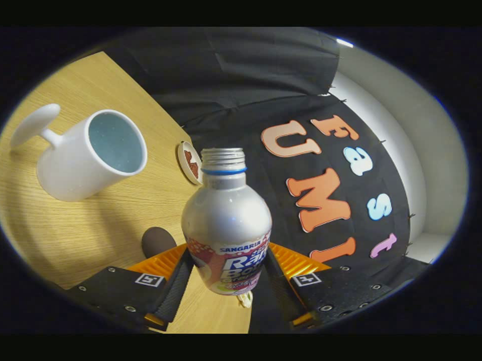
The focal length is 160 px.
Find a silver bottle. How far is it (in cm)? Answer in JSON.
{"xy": [225, 214], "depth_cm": 9.2}
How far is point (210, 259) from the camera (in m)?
0.101
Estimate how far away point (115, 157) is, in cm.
14.4
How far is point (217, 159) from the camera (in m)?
0.093
